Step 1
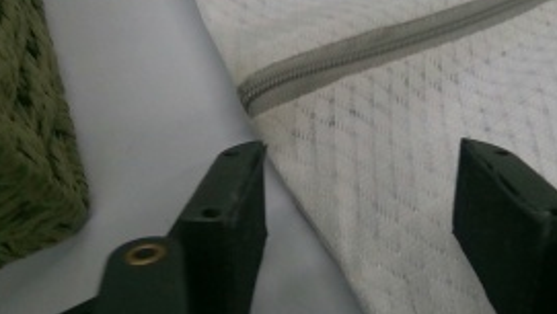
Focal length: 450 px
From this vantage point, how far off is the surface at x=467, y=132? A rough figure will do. 129 mm.
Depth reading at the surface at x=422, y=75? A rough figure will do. 140 mm.
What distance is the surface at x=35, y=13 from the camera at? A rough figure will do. 153 mm.
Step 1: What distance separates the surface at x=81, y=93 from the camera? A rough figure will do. 150 mm.
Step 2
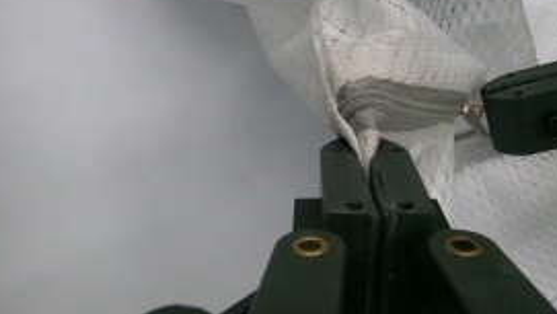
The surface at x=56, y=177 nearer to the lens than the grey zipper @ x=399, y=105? Nope.
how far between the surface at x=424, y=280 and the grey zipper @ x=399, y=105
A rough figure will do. 73 mm.
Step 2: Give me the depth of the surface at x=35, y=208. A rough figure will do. 162 mm.
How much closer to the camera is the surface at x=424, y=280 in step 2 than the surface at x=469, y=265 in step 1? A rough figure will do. 37 mm.
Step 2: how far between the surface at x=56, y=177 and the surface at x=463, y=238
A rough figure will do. 151 mm.
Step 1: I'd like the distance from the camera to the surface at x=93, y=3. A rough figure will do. 170 mm.
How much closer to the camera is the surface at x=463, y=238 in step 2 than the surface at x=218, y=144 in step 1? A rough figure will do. 65 mm.
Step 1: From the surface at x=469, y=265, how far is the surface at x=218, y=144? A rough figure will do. 77 mm.
